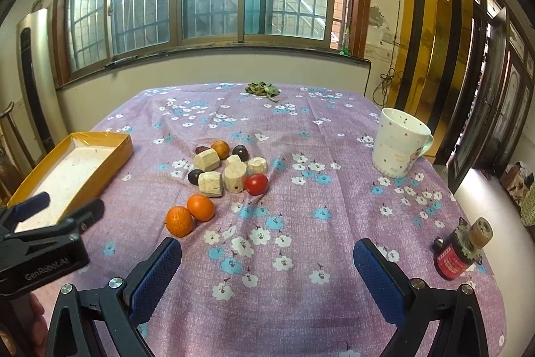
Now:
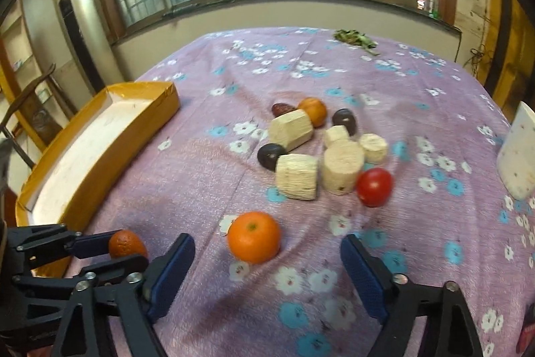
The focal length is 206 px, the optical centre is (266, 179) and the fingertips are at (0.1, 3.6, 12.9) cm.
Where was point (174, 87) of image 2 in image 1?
[130, 137]
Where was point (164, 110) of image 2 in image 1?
[123, 154]
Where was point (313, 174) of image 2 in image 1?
[218, 180]
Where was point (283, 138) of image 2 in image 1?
[202, 166]
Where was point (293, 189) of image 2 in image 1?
[208, 189]
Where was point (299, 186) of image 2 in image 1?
[211, 187]
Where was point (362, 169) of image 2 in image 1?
[246, 175]
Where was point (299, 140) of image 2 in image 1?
[211, 166]
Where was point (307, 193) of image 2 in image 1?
[216, 190]
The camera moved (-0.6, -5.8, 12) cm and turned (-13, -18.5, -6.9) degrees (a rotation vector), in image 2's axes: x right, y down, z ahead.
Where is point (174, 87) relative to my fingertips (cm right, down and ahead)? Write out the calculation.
Match in image 1: (130, 137)
Lens distortion: too large to triangulate
Depth by eye ≈ 24.9 cm
Right of the camera ≈ -12.8 cm
Down from the camera ≈ -12.8 cm
From the fingertips = (right, down, depth) − fingertips = (-12.8, -12.8, 24.9) − (0.1, 3.6, 12.9) = (-12.9, -16.4, 12.0) cm
If I closed now, would that point be between the fingertips? no
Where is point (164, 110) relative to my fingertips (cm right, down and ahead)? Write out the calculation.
Match in image 1: (123, 154)
Lens distortion: too large to triangulate
Depth by eye ≈ 24.3 cm
Right of the camera ≈ -13.8 cm
Down from the camera ≈ -9.2 cm
From the fingertips = (right, down, depth) − fingertips = (-13.8, -9.2, 24.3) − (0.1, 3.6, 12.9) = (-13.9, -12.8, 11.4) cm
If I closed now, would that point be between the fingertips? no
